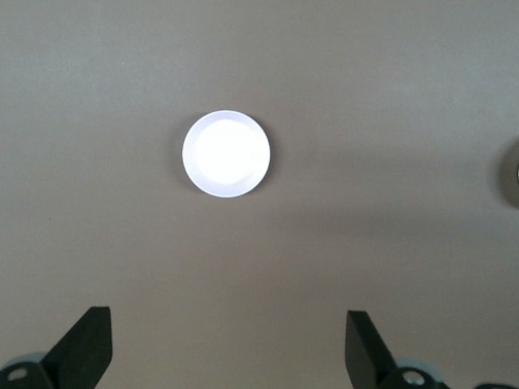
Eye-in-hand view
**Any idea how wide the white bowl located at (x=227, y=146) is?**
about 12.2 centimeters

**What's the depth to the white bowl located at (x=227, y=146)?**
about 58.1 centimeters

